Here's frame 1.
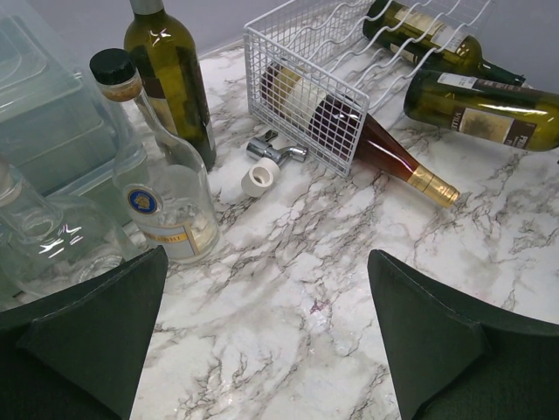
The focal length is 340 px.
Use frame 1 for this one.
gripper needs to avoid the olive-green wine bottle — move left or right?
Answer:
Right.
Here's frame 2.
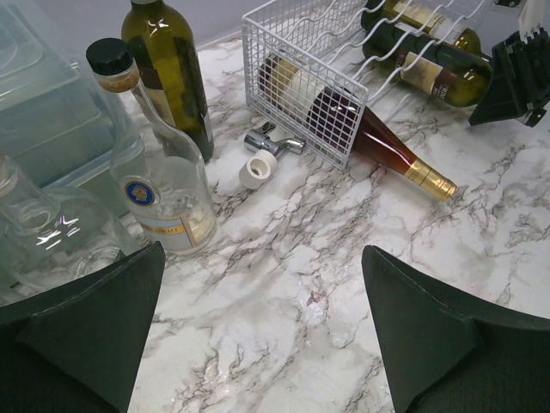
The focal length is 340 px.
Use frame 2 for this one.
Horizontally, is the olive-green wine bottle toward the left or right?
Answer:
Left.
